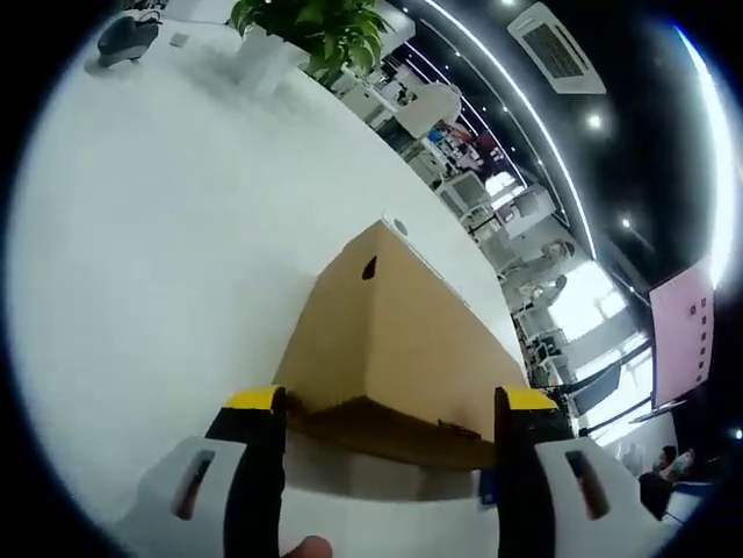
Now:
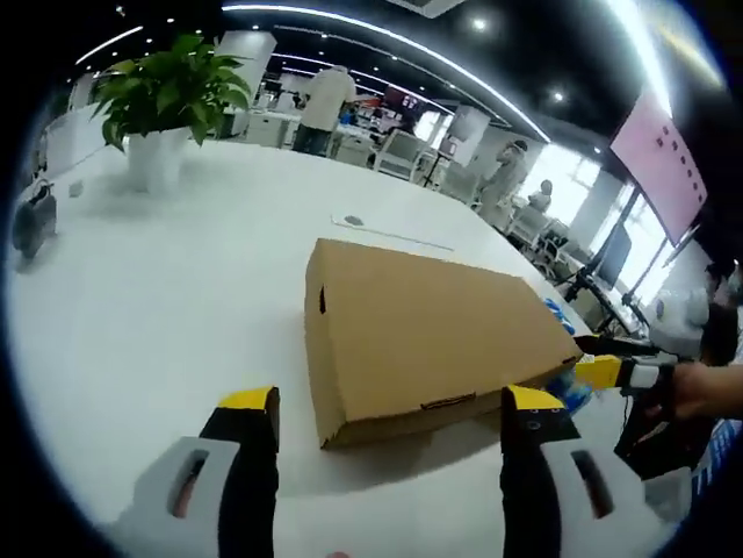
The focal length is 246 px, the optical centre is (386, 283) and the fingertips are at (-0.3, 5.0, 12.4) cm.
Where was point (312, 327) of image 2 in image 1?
[329, 293]
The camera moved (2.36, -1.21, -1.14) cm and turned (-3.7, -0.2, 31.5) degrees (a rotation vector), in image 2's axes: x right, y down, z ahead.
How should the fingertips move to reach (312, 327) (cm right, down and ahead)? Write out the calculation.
In image 1: (329, 293)
Lens distortion: too large to triangulate
Depth: about 18.4 cm
Right of the camera: about -5.7 cm
Down from the camera: about 3.4 cm
Offset = (right, down, depth) - fingertips = (-5.7, 3.4, 18.4) - (-0.3, 5.0, 12.4) = (-5.4, -1.6, 6.0) cm
Would closing now pinch that exact spot? no
